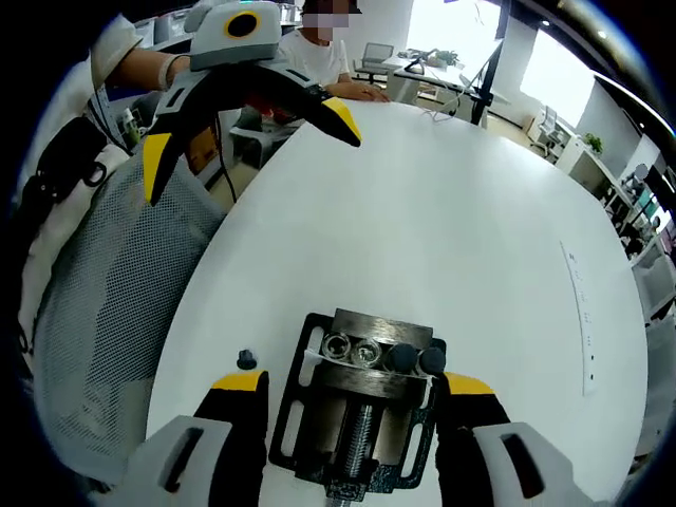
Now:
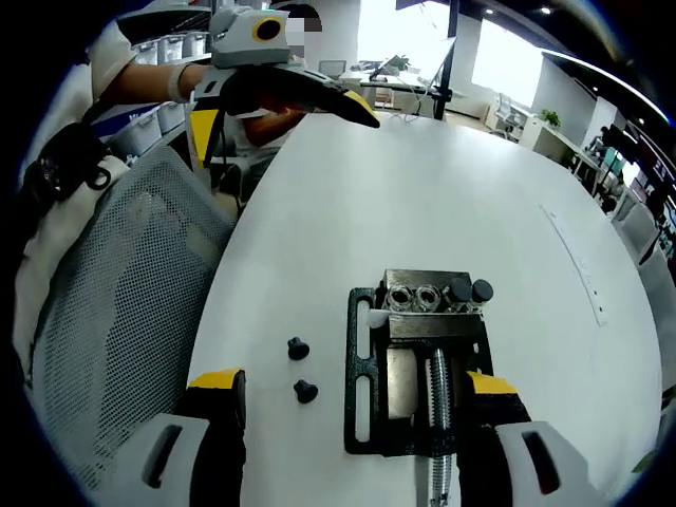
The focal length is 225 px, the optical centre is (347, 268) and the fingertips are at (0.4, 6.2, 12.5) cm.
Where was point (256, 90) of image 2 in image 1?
[235, 89]
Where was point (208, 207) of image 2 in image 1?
[199, 199]
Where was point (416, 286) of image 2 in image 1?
[361, 336]
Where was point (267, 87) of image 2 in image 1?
[247, 86]
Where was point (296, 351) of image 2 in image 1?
[244, 363]
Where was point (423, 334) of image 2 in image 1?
[353, 388]
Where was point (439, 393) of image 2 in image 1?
[355, 446]
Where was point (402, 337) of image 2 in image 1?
[330, 386]
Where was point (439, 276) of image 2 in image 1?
[396, 327]
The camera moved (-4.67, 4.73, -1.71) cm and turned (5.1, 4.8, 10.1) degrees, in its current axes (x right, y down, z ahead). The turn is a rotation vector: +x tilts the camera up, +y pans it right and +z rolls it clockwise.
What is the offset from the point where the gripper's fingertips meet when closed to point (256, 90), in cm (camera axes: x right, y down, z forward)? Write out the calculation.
Same point in image 1: (235, 89)
Lens distortion: too large to triangulate
Estimated depth: about 15.7 cm
Right of the camera: about -9.1 cm
Down from the camera: about -17.8 cm
Offset = (right, down, depth) - fingertips = (-9.1, -17.8, 15.7) - (0.4, 6.2, 12.5) = (-9.5, -24.0, 3.2) cm
Between the fingers? no
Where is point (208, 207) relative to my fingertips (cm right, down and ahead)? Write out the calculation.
Same point in image 1: (199, 199)
Lens distortion: too large to triangulate
Estimated depth: about 24.9 cm
Right of the camera: about -18.4 cm
Down from the camera: about -8.1 cm
Offset = (right, down, depth) - fingertips = (-18.4, -8.1, 24.9) - (0.4, 6.2, 12.5) = (-18.8, -14.3, 12.4) cm
Between the fingers? no
